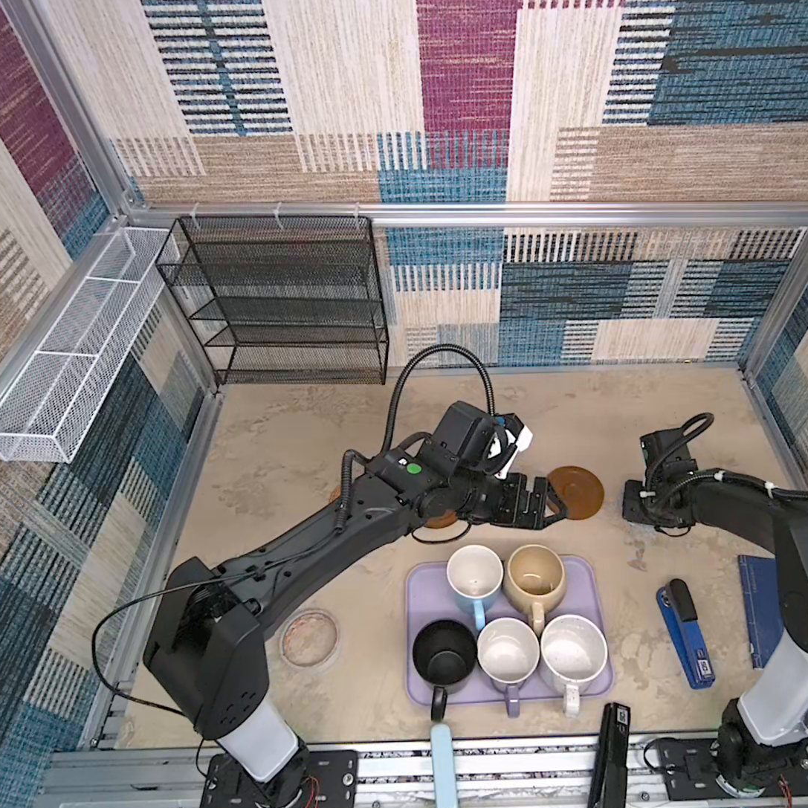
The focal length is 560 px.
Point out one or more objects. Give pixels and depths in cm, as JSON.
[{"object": "beige ceramic mug", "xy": [534, 580], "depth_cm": 91.4}, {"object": "white mug blue handle", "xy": [473, 572], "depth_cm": 88.8}, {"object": "lavender plastic tray", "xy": [430, 595], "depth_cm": 90.3}, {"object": "blue black stapler", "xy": [682, 621], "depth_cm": 83.9}, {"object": "black wire shelf rack", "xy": [296, 304], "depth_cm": 113.3}, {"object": "black mug", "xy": [444, 650], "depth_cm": 84.1}]
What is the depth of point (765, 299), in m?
1.14
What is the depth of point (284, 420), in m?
1.16
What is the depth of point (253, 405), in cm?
119.2
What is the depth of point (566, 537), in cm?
97.8
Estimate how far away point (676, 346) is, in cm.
123.7
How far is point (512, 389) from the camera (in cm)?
119.5
